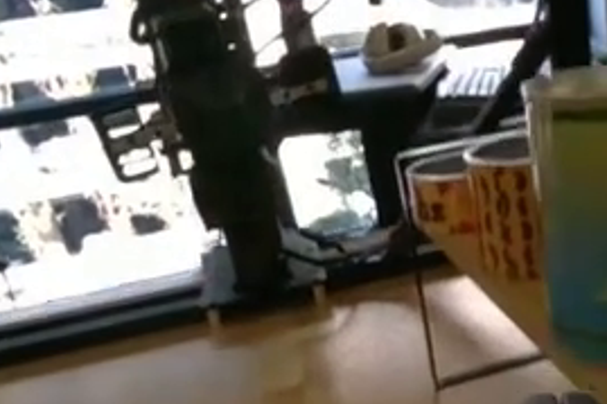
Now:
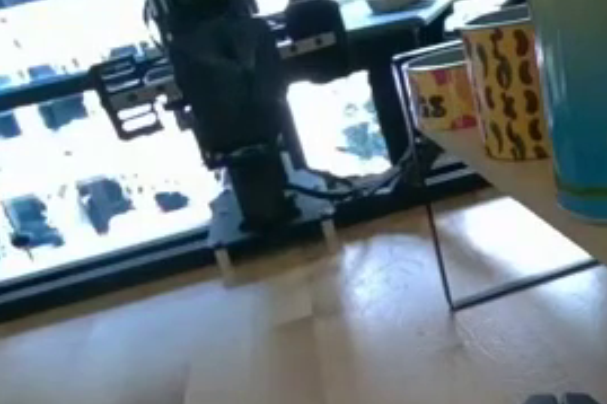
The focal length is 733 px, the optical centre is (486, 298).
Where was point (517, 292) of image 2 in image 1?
[500, 373]
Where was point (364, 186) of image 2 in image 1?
[355, 252]
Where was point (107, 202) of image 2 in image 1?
[81, 221]
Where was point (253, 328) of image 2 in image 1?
[244, 393]
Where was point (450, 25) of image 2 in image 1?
[442, 90]
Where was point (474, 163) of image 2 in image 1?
[469, 268]
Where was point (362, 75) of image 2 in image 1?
[354, 134]
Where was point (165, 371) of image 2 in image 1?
out of view
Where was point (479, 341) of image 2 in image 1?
out of view
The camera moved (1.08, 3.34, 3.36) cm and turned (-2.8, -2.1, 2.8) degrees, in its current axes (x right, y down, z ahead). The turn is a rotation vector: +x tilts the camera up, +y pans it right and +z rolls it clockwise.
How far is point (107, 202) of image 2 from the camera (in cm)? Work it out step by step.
Match in image 1: (81, 221)
Lens distortion: small
With the camera's turn undone = (81, 221) rotated by (2.8, 2.1, -2.8) degrees = (109, 205)
Disparity in y = 205 - 202 = 3 px, too small to triangulate
Estimated depth ≈ 296.7 cm
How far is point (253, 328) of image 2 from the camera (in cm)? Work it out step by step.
Match in image 1: (244, 393)
Lens distortion: small
With the camera's turn undone = (244, 393) rotated by (2.8, 2.1, -2.8) degrees = (279, 367)
Disparity in y = 367 - 328 = 39 px
Pixels from centre = 367 - 298 = 69 px
Depth = (focal length · move down - pixels from centre · move ahead) / disparity = (733 · 3.34 - 69 · 3.36) / 39 = (2448.22 - 231.84) / 39 = 2216.38 / 39 = 56.8 cm
